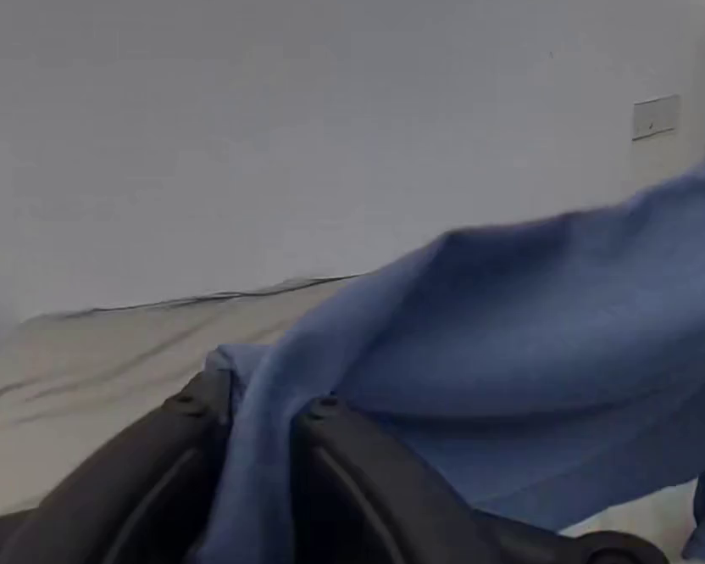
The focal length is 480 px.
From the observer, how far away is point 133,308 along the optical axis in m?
1.10

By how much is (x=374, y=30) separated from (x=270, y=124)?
0.29 meters

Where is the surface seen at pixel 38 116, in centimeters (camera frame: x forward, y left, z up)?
(82.6, 66.4, 33.0)

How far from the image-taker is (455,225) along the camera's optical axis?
3.681 ft

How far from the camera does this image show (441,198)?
1079 mm

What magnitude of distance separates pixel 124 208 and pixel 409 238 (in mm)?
654

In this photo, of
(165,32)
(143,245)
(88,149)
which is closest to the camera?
(165,32)

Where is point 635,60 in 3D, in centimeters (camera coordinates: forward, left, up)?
(97.8, -72.0, 48.1)

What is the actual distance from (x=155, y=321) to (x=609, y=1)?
1.29m

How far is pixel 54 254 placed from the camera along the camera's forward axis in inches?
39.62

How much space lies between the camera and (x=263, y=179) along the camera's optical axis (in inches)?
38.84

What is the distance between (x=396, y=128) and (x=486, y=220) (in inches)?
12.82

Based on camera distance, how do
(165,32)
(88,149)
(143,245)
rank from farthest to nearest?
(143,245)
(88,149)
(165,32)

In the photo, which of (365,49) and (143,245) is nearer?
(365,49)

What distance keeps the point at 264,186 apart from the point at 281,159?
2.73 inches

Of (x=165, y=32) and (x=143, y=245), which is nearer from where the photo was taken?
(x=165, y=32)

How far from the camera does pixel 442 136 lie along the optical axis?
3.279ft

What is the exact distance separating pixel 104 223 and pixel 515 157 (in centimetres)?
95.4

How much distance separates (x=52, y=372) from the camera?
2.965 feet

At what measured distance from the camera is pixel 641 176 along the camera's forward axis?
1152 millimetres

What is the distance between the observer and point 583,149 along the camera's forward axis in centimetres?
107.7

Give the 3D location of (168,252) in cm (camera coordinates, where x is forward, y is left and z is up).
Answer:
(104.4, 41.8, 5.9)

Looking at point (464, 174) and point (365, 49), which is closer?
point (365, 49)
